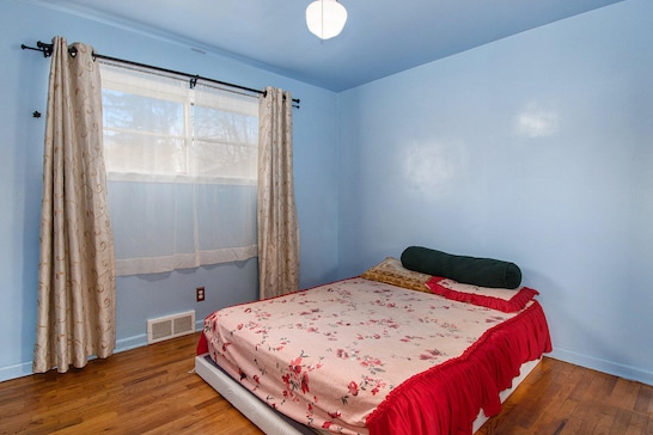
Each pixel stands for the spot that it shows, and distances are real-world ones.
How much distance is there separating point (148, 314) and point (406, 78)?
10.6 ft

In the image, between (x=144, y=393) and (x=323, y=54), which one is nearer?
(x=144, y=393)

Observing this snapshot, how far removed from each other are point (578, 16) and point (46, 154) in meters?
3.74

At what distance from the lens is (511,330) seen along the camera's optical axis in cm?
200

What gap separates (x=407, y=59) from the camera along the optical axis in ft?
10.0

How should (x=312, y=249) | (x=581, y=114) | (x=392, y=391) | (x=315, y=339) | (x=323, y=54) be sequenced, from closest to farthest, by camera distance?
1. (x=392, y=391)
2. (x=315, y=339)
3. (x=581, y=114)
4. (x=323, y=54)
5. (x=312, y=249)

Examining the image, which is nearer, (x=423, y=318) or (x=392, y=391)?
(x=392, y=391)

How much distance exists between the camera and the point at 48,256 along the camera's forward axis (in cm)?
196

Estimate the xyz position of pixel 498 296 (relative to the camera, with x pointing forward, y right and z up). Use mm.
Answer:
(2354, 1185, -557)

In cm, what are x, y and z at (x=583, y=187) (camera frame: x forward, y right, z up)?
(244, 181, 21)

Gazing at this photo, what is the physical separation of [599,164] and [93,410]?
11.6 feet

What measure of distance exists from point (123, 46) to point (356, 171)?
2496 mm

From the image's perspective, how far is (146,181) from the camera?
8.08ft

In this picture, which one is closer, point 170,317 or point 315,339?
point 315,339

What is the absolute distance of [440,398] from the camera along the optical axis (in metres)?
1.34

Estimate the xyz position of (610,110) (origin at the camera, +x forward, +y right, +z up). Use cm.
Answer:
(234, 190, 72)

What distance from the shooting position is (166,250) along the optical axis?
258 cm

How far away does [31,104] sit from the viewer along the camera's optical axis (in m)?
2.02

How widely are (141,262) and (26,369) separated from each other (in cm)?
96

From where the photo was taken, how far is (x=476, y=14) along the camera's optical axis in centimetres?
235

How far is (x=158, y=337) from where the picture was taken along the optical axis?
8.43 feet

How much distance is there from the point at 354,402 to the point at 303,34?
8.21ft

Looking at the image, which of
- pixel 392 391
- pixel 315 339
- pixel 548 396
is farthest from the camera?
pixel 548 396
